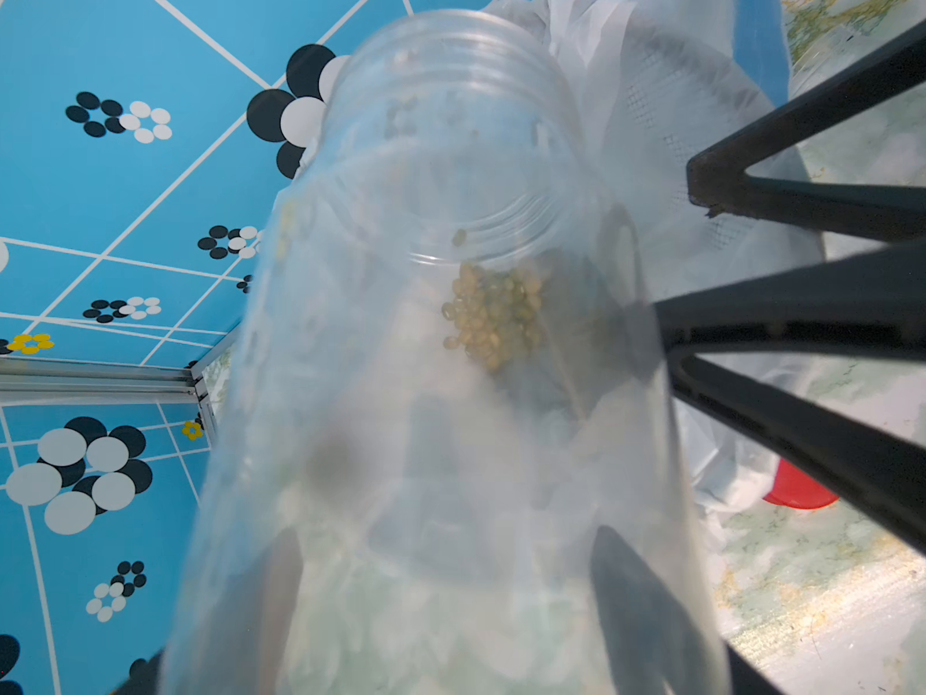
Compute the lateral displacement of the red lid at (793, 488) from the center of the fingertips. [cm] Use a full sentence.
The lateral move that lines the hand up with the red lid at (793, 488) is 26.5 cm to the right.
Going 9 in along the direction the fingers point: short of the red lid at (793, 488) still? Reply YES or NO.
NO
